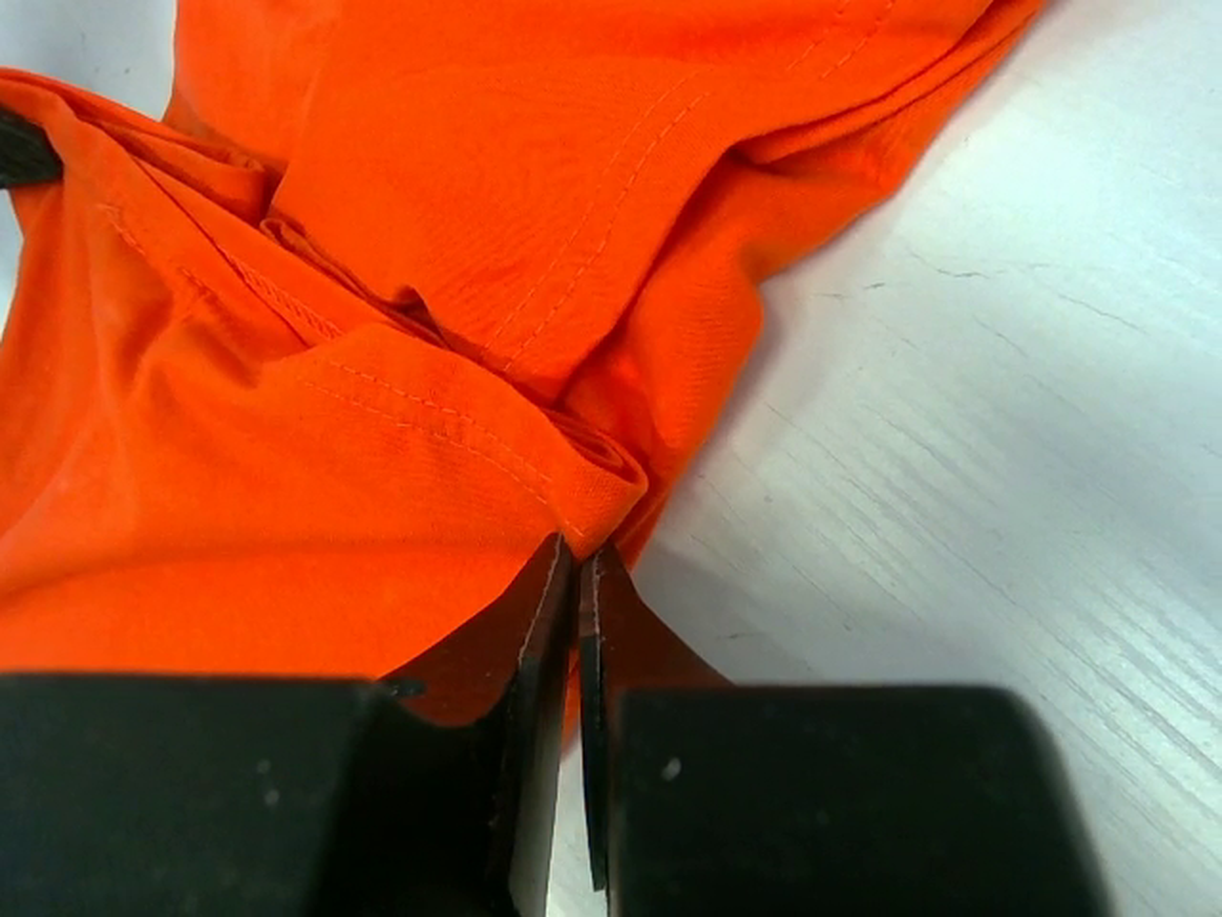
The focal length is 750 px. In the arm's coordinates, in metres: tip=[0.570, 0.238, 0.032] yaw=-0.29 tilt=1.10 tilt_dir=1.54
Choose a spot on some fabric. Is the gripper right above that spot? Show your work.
Fabric: at (388, 316)
Where the gripper would land: (594, 554)
Gap right in the picture: about -0.038 m
Gap up in the picture: about 0.050 m
Picture right, in the arm's axes = (cos(yaw), sin(yaw)) = (cos(-0.29), sin(-0.29)) = (0.958, -0.286)
Picture up, in the arm's axes = (-sin(yaw), cos(yaw)) = (0.286, 0.958)
Move = gap right * picture right + gap up * picture up = -0.038 * (0.958, -0.286) + 0.050 * (0.286, 0.958) = (-0.022, 0.059) m
Goal = tip + move = (0.570, 0.238) + (-0.022, 0.059) = (0.548, 0.297) m
Length of the move = sqrt((-0.022)^2 + 0.059^2) = 0.063 m
Lined up (within 0.02 m)? 0.063 >= 0.02, so no
